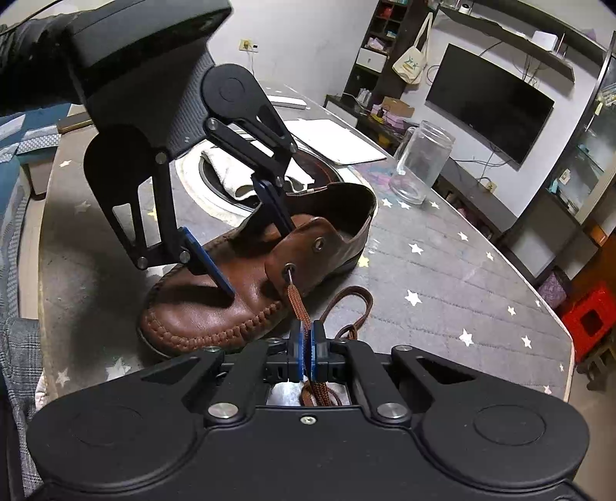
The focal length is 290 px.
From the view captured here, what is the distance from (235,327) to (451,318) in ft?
0.870

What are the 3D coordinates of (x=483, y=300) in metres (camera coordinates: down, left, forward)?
(0.068, -0.261, 0.370)

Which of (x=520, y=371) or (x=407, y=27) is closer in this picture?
(x=520, y=371)

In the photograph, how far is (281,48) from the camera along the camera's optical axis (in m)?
1.780

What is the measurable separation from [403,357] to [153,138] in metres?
0.163

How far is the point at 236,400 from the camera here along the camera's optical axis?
58 millimetres

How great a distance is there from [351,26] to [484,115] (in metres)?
1.329

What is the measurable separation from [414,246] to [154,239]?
34.8cm

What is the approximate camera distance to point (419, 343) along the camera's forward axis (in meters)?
0.284

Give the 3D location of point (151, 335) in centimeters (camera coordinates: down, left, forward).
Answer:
(5.7, 11.1, 17.5)

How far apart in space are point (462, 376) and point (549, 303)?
202.6 cm

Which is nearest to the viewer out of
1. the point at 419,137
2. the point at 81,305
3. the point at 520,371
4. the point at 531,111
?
the point at 81,305

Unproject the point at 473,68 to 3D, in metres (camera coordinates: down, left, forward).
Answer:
(-1.455, -1.282, 1.612)

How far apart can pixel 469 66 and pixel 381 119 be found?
90.2cm

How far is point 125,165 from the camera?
136 millimetres

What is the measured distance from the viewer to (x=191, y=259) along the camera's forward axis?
18.9 centimetres

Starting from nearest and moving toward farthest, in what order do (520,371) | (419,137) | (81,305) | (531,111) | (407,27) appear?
(81,305) → (520,371) → (419,137) → (531,111) → (407,27)

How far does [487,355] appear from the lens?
0.973ft

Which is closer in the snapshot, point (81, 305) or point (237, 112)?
point (237, 112)

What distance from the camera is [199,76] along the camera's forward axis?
139 mm

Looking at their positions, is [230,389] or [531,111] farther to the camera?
[531,111]

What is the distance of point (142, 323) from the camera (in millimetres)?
180

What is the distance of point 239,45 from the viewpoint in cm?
160.3
